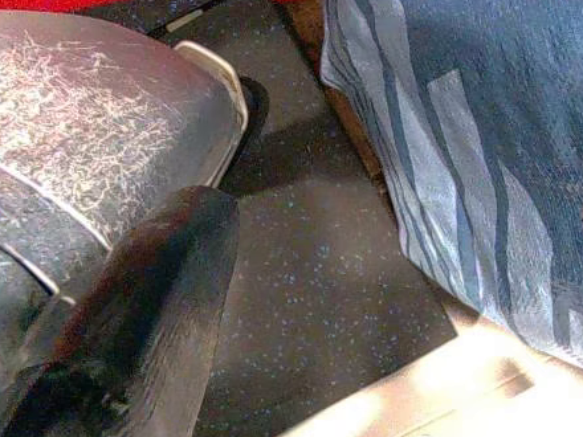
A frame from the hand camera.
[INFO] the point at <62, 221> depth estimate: 0.103 m
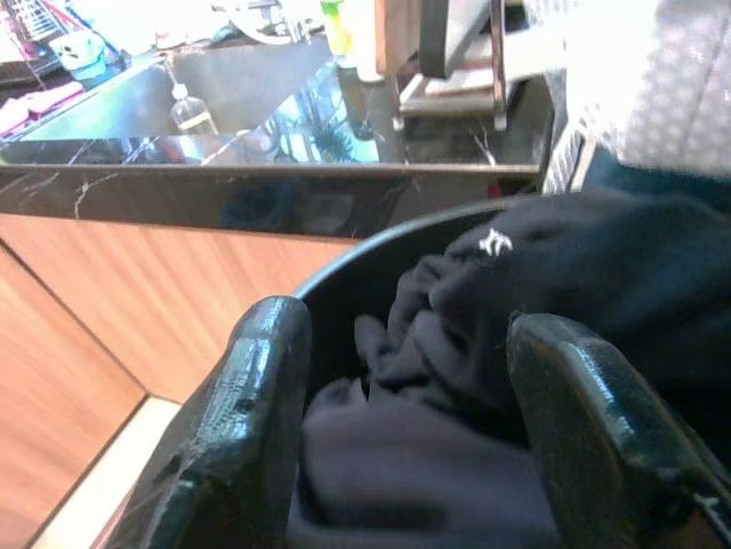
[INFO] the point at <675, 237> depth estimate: 0.142 m
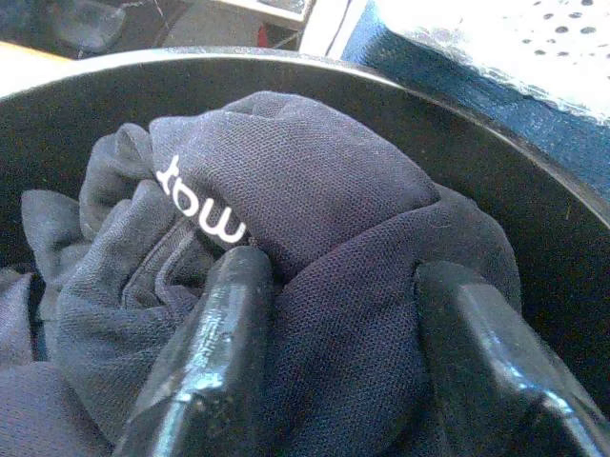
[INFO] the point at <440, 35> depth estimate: 0.140 m
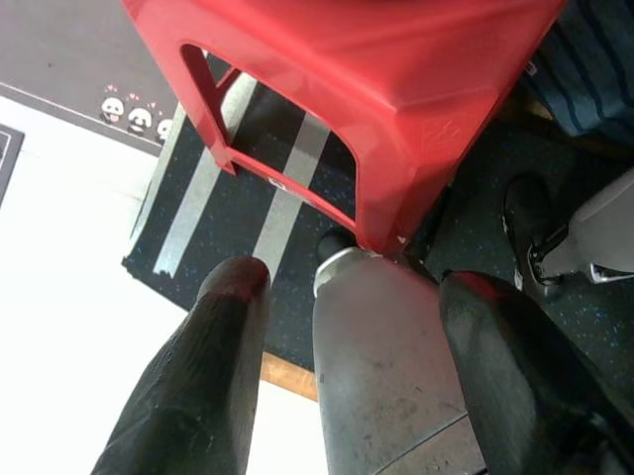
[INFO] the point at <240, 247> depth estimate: 0.656 m
